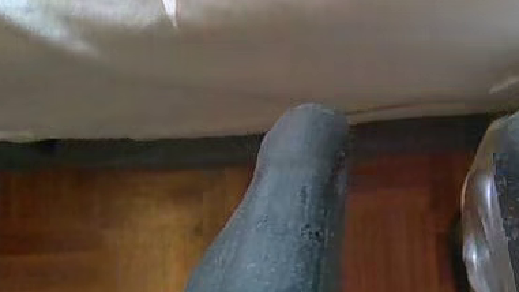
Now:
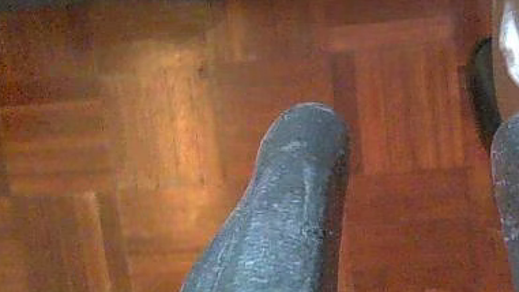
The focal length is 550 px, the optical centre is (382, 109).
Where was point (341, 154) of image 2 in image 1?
on the gripper
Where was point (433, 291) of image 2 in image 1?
out of view
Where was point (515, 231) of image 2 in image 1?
on the gripper
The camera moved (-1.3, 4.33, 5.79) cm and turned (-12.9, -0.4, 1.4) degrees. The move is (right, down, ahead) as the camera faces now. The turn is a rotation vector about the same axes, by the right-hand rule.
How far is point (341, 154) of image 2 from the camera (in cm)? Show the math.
In image 1: it moves with the camera, so can't triangulate
Depth ≈ 8.9 cm
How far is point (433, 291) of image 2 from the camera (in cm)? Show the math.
In image 1: out of view, so can't triangulate
Depth ≈ 63.7 cm
